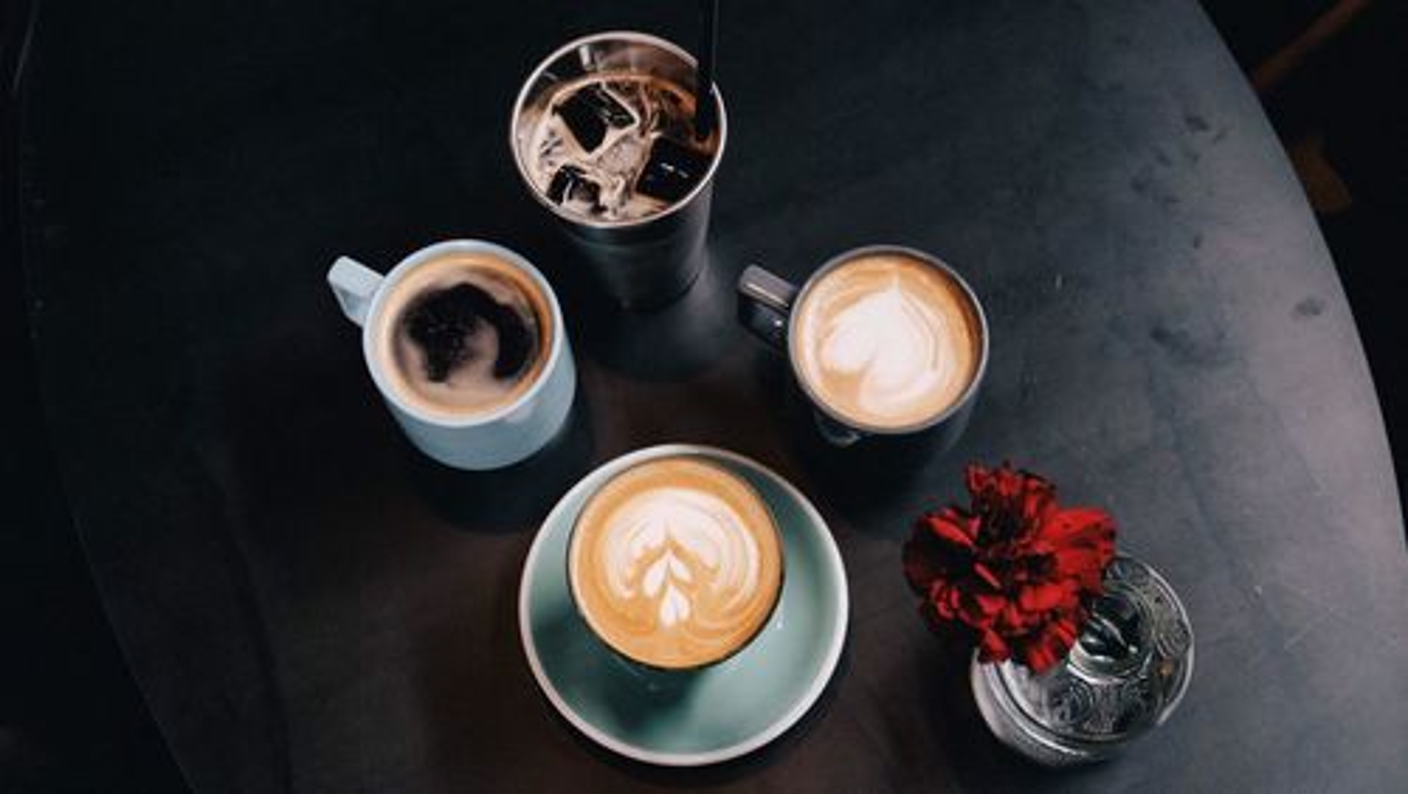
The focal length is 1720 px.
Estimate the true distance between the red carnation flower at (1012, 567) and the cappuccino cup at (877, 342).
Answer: approx 5.5 inches
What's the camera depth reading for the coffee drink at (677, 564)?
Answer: About 27.9 inches.
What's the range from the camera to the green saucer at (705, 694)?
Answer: Depth: 28.8 inches.
